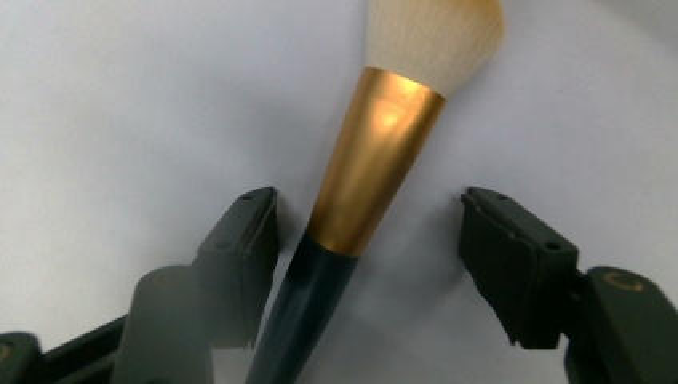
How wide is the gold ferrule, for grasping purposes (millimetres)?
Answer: 16 mm
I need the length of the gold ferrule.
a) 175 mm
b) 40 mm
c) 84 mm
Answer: b
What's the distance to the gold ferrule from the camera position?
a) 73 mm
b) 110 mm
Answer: a
